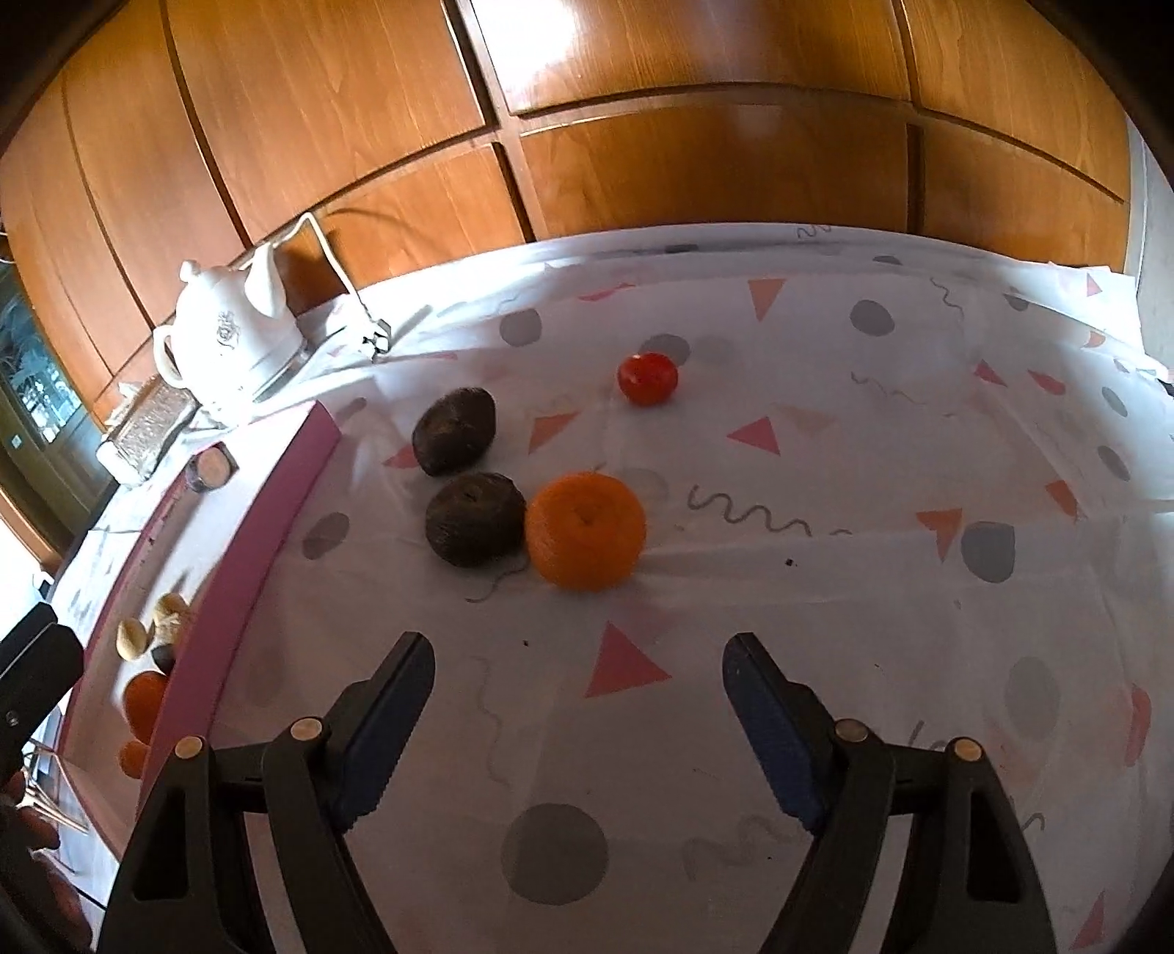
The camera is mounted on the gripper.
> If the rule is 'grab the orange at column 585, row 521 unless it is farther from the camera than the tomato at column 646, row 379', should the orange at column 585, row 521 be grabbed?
Yes
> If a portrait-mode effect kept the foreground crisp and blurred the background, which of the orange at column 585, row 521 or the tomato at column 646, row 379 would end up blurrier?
The tomato
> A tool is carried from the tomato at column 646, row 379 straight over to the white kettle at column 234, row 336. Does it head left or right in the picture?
Left
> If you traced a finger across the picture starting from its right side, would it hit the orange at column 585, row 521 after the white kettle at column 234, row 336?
No
